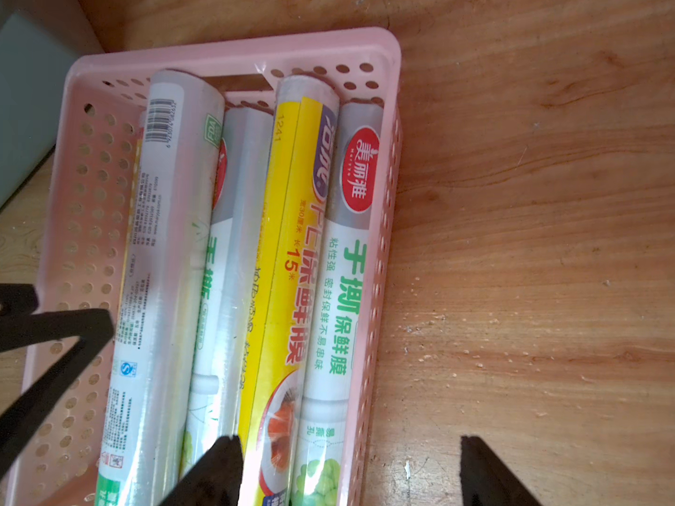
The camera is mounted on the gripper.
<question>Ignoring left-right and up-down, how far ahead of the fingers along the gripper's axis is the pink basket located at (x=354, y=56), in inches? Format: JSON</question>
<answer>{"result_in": 6.0}</answer>
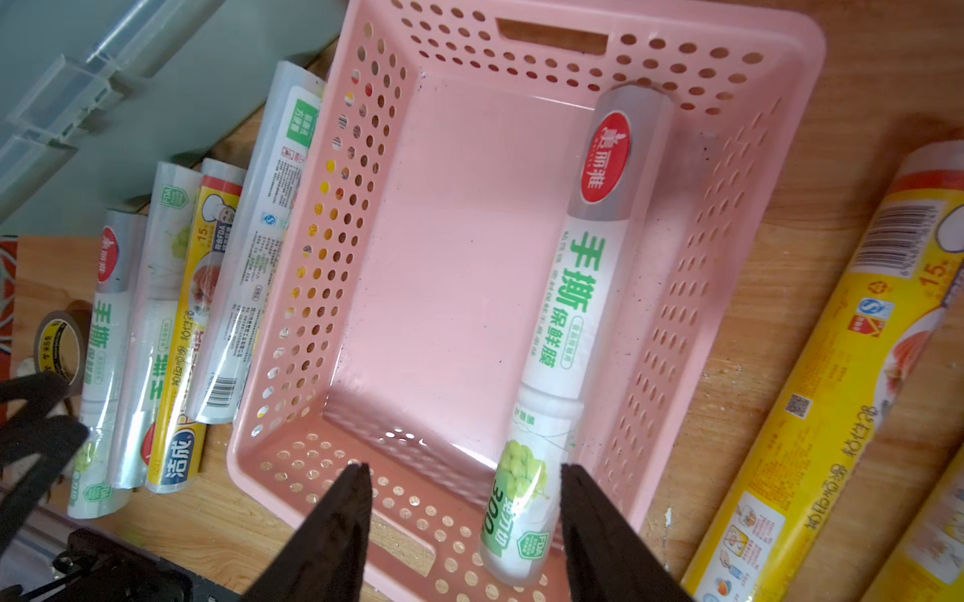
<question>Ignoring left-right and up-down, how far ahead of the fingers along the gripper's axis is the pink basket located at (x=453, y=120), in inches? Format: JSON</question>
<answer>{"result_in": 9.8}</answer>
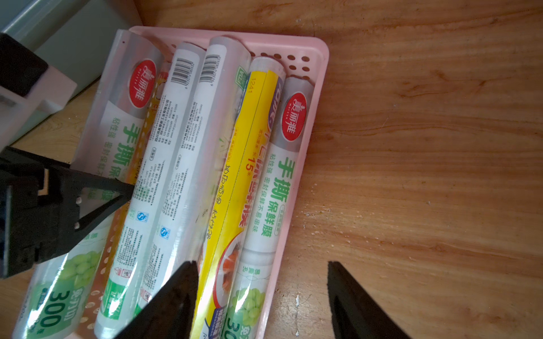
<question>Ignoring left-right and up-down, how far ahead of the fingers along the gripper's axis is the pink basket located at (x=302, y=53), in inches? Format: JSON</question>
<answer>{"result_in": 6.0}</answer>
